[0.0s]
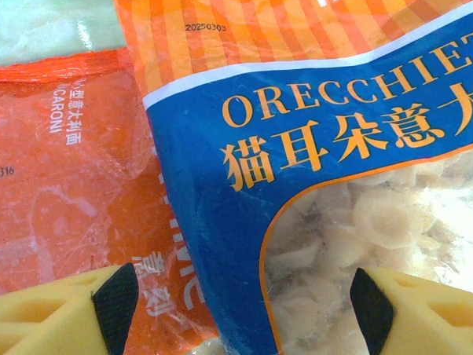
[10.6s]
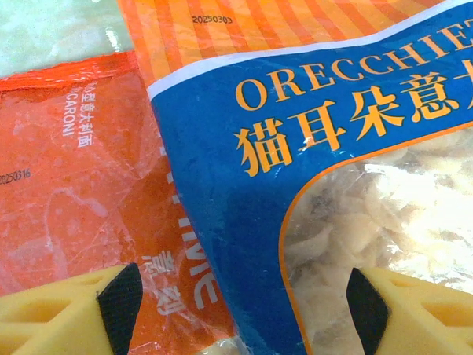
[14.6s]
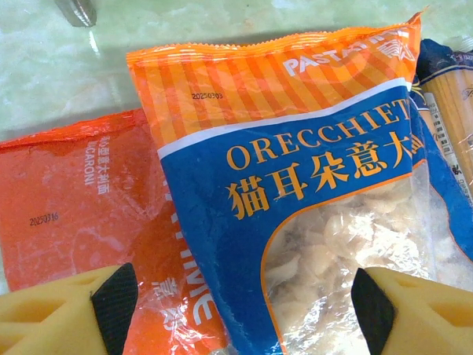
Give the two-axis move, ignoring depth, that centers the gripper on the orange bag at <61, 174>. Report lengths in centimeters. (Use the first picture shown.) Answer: left 7.4 centimetres, up 1.0 centimetres
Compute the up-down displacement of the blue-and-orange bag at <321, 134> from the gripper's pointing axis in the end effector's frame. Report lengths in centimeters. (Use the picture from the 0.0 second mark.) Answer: up 3.3 centimetres
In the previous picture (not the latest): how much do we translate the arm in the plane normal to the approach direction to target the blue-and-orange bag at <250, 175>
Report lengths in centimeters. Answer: right 0.1 centimetres, up 2.2 centimetres
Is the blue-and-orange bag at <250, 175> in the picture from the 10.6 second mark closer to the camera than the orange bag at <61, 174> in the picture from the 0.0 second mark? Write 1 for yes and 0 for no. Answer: 1
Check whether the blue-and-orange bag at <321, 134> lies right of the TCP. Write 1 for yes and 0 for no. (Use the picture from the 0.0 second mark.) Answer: 1
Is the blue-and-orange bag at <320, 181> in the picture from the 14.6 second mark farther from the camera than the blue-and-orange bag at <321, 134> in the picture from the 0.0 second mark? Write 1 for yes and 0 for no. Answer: 1
